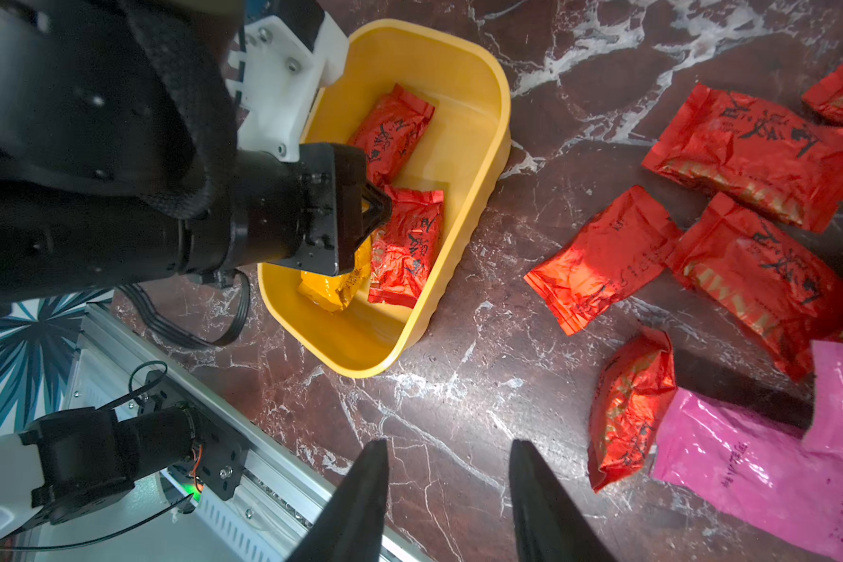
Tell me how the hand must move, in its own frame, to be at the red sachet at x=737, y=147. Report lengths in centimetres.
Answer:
right: 17.1cm; up: 6.6cm; forward: 14.0cm
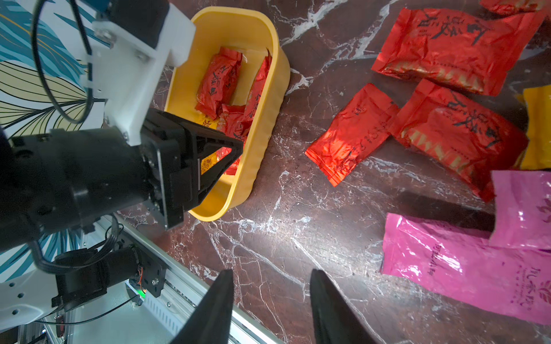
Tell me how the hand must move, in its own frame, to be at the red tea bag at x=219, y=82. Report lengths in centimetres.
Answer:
left: 7.7cm; up: 6.7cm; forward: 24.0cm
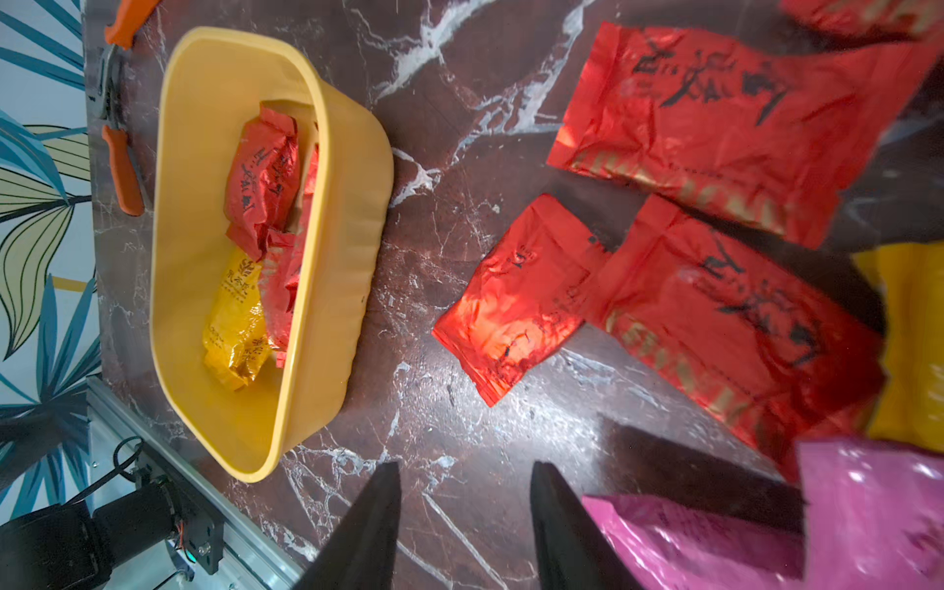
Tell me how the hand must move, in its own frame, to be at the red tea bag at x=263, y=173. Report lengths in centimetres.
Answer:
left: 13.7cm; up: 5.4cm; forward: 17.1cm
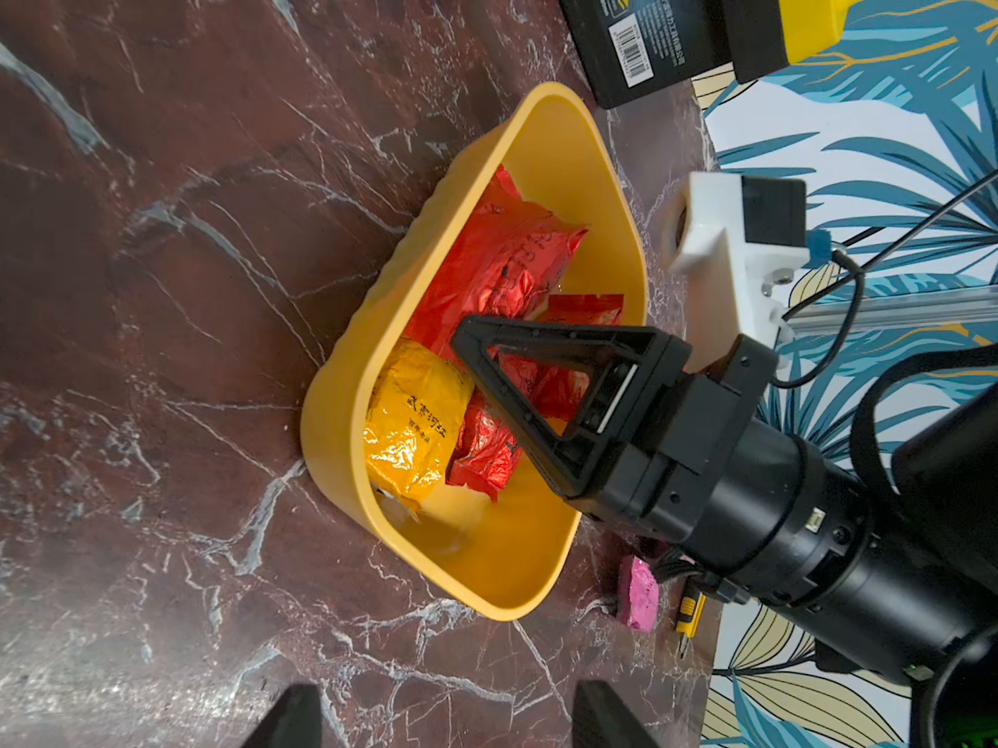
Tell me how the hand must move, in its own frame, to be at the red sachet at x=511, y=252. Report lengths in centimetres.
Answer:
right: 3.4cm; up: 5.2cm; forward: 19.4cm
